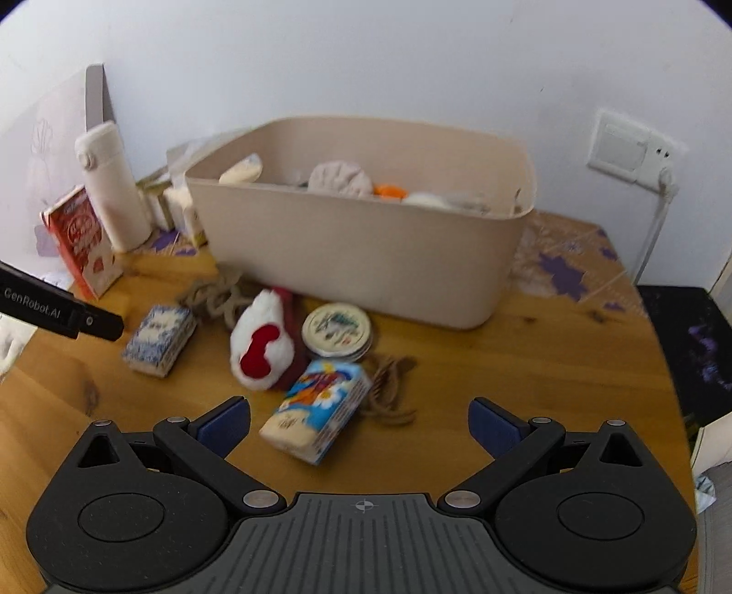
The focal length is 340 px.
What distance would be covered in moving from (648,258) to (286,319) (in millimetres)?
503

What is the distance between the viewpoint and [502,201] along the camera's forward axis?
1.020 feet

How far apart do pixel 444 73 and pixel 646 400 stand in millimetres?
399

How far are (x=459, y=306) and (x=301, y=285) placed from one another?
0.12 metres

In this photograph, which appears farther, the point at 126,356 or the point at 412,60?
the point at 412,60

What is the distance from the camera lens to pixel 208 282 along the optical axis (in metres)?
0.27

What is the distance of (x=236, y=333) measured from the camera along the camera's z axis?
21.3cm

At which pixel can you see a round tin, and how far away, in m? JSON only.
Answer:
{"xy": [337, 331], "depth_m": 0.242}

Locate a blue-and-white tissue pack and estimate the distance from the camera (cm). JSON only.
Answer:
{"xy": [158, 341], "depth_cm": 23.4}

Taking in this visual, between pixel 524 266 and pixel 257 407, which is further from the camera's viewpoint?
pixel 524 266

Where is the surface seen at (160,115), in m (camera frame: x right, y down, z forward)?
(-0.325, -0.326, 0.397)

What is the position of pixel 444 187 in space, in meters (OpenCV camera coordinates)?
(0.089, -0.146, 0.347)

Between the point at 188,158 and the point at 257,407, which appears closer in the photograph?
the point at 257,407

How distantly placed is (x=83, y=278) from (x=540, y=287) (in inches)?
18.89

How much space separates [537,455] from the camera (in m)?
0.07

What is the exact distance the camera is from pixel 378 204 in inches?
7.32

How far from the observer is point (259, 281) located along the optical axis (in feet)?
0.94

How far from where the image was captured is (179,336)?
24.4cm

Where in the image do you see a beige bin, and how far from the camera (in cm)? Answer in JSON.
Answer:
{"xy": [366, 255], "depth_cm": 22.2}

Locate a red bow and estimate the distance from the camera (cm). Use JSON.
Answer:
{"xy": [263, 343], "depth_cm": 19.7}

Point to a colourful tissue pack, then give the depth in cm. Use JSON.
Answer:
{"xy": [316, 411], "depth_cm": 18.2}

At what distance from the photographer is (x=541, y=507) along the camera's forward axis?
51mm
